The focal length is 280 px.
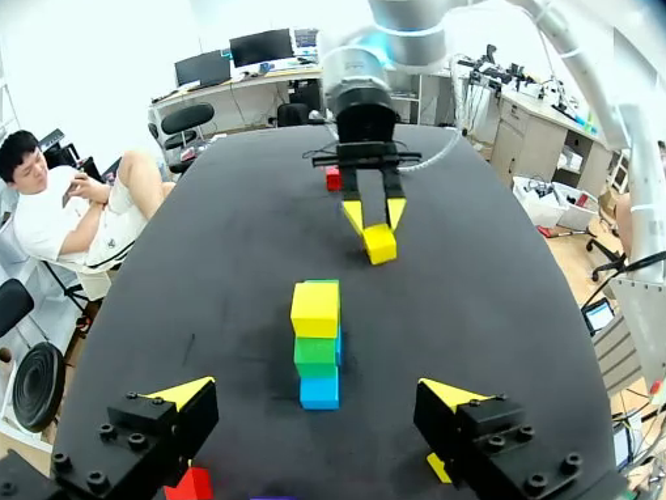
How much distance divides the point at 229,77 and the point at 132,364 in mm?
2648

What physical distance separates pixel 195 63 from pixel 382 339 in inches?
130.29

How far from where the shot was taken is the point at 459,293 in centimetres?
29.5

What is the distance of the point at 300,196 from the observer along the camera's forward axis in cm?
44.1

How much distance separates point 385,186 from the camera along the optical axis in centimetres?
32.1

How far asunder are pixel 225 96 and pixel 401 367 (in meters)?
3.04

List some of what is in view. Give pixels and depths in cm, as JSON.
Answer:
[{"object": "red cube", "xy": [189, 484], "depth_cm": 13.1}, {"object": "pyramid", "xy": [317, 343], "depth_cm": 19.4}]

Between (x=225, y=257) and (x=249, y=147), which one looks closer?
(x=225, y=257)

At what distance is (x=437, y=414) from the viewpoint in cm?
7.8

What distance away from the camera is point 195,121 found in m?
1.31

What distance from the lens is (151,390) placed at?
0.700 ft

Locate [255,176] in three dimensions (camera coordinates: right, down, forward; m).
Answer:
(-0.146, -0.146, 0.506)

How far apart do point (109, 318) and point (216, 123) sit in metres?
2.98

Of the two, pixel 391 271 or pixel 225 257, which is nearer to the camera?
pixel 391 271

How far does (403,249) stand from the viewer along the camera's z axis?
0.35m

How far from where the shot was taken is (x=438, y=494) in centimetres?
14.7

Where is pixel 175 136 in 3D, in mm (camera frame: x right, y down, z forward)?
(-1327, -1028, 1973)

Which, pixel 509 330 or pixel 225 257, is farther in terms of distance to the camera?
pixel 225 257
